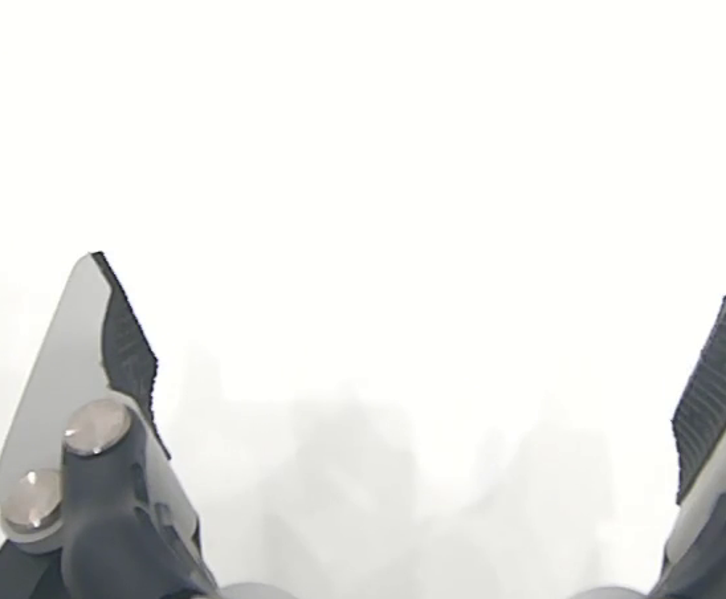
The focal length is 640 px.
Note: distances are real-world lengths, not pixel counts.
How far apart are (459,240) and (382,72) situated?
82 mm

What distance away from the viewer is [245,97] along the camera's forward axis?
24.7 cm

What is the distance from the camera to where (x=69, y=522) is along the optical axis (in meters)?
0.081

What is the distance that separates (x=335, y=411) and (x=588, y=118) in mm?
151

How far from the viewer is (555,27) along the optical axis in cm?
27.0

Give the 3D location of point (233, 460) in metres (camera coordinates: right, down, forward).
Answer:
(-0.036, 0.046, 0.196)

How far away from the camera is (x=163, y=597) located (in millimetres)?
72

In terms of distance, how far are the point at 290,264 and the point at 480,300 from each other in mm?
64

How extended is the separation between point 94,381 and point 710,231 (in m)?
0.216

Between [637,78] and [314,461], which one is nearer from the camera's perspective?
[314,461]

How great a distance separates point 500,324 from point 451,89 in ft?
0.330

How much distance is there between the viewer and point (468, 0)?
0.900 ft

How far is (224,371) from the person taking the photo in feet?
0.674

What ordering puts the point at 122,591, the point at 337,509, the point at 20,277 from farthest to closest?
the point at 20,277, the point at 337,509, the point at 122,591

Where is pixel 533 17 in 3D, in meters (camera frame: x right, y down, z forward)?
(0.074, -0.123, 0.272)

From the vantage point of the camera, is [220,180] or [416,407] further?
[220,180]

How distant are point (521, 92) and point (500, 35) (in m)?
0.033

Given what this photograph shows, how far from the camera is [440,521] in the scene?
19.0cm

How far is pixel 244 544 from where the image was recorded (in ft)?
0.614

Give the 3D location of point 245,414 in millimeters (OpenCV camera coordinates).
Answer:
(-34, 34, 201)

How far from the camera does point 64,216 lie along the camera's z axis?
22.5 centimetres

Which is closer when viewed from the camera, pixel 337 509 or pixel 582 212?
pixel 337 509

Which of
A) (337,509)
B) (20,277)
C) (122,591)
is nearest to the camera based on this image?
(122,591)
